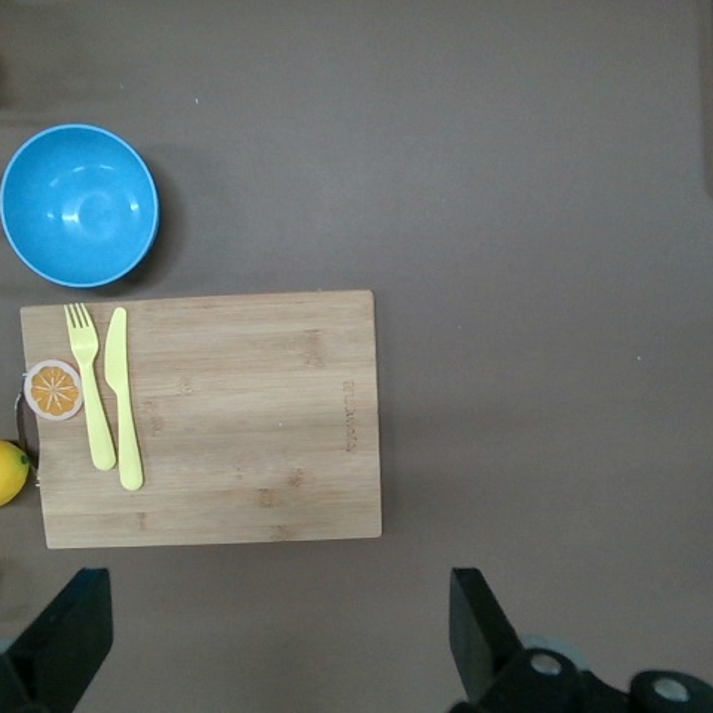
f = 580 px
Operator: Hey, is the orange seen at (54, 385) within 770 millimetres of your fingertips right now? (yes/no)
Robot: yes
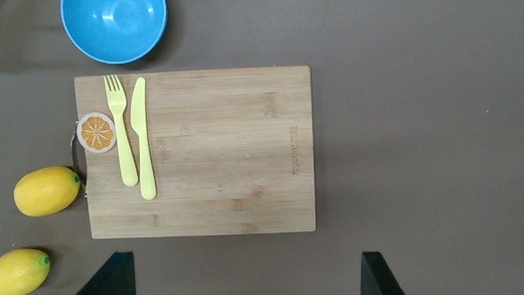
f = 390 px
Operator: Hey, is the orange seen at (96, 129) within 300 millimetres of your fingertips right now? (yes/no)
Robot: no
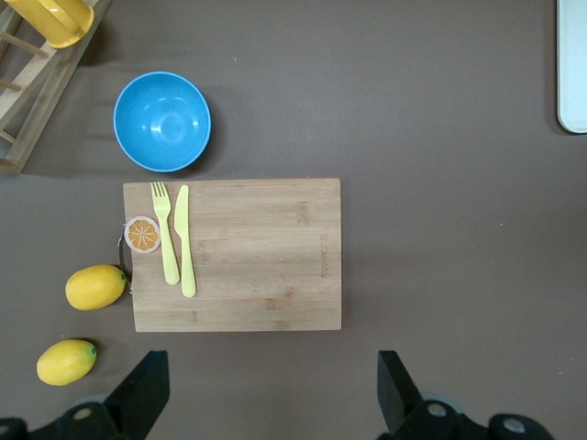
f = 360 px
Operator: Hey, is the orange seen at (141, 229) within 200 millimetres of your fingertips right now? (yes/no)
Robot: no
